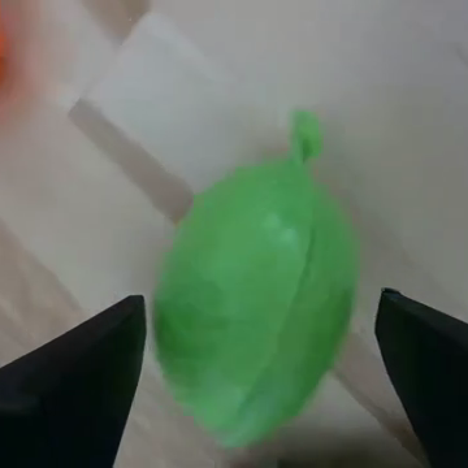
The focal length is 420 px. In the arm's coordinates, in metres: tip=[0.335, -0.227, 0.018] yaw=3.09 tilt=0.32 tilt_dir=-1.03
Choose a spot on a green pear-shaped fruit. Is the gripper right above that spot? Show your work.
Green pear-shaped fruit: pixel (252, 306)
Where the gripper would land: (257, 311)
Offset right in the image ≈ 0.001 m
Offset up in the image ≈ 0.006 m
Image right, in the arm's axes = (cos(yaw), sin(yaw)) = (cos(3.09), sin(3.09)) = (-0.999, 0.052)
Image up, in the arm's axes = (-sin(yaw), cos(yaw)) = (-0.052, -0.999)
Move = offset right · image right + offset up · image up = 0.001 · (-0.999, 0.052) + 0.006 · (-0.052, -0.999) = (-0.001, -0.006) m
Target = tip + move = (0.335, -0.227) + (-0.001, -0.006) = (0.334, -0.233) m
Distance to move = √((-0.001)² + (-0.006)²) = 0.006 m
Lined up (within 0.02 m)? 0.006 < 0.02, so yes
